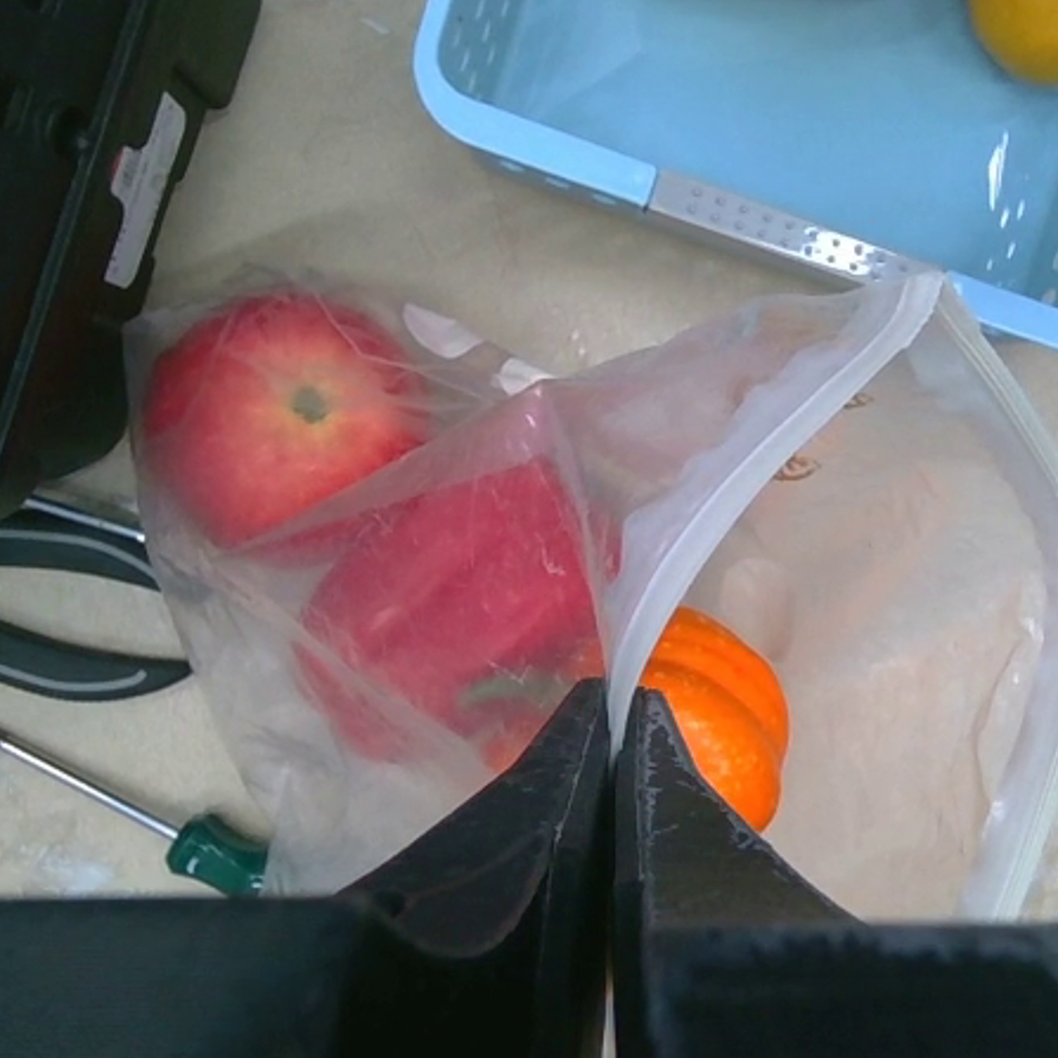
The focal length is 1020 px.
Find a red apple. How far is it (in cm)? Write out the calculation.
Position in the image: (287, 391)
Edge pixels: (152, 474), (390, 337)
Apparent size = √((390 − 152)² + (474 − 337)²) = 275 px
Physical size ≈ 7.0 cm
Distance = focal length × physical size / apparent size = 1020 × 7.0 / 275 = 26.0 cm
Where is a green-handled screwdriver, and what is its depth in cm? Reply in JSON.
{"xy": [218, 857], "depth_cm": 32.5}
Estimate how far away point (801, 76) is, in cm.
33.9
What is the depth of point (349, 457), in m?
0.257
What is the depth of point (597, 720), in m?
0.123
